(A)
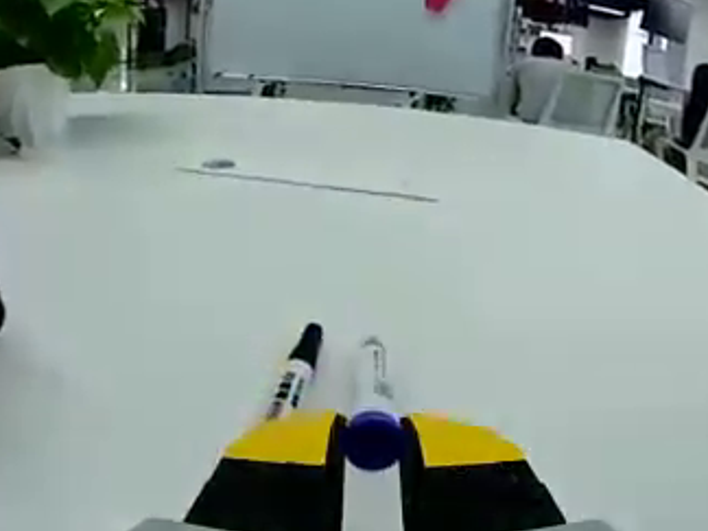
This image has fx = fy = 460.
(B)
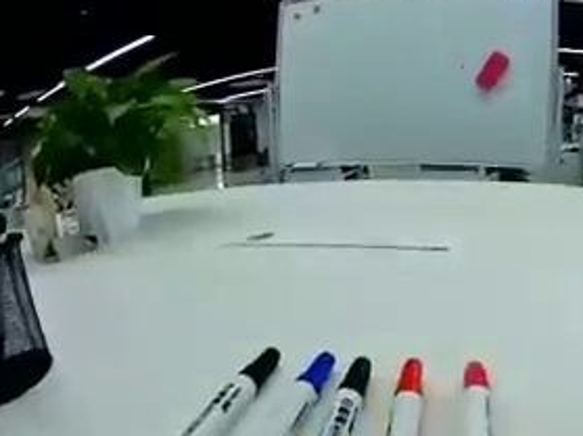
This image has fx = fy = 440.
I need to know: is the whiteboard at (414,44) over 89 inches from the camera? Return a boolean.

false

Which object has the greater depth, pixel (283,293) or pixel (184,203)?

pixel (184,203)

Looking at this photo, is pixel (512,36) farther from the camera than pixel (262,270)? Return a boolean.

true

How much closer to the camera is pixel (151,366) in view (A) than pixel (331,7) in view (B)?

47.4 inches

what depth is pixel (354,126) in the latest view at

56.6 inches

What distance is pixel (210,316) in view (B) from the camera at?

13.6 inches

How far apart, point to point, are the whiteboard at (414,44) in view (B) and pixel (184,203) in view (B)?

32.6 inches

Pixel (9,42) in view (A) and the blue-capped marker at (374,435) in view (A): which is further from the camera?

pixel (9,42) in view (A)

